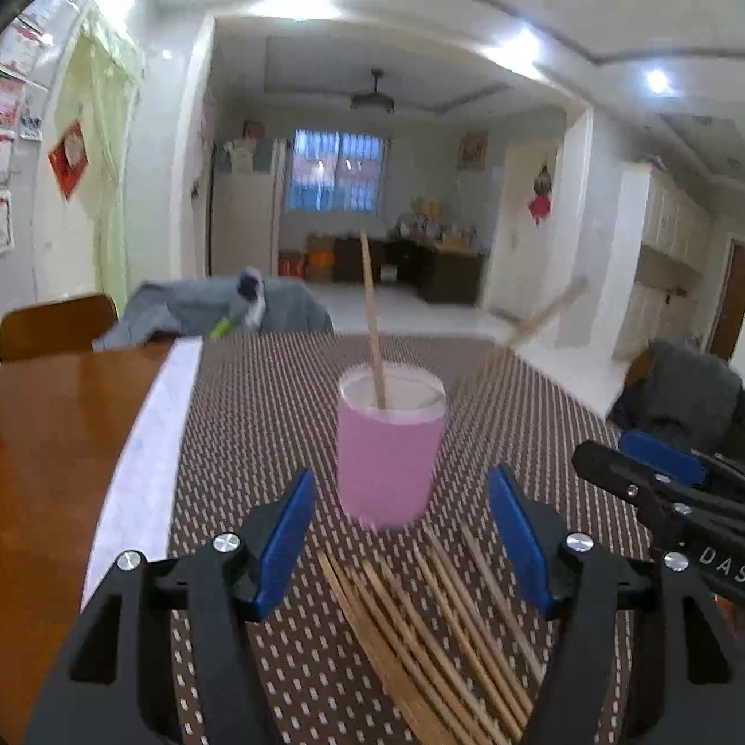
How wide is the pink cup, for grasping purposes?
about 78 mm
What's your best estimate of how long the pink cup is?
about 141 mm
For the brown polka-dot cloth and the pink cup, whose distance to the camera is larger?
the brown polka-dot cloth
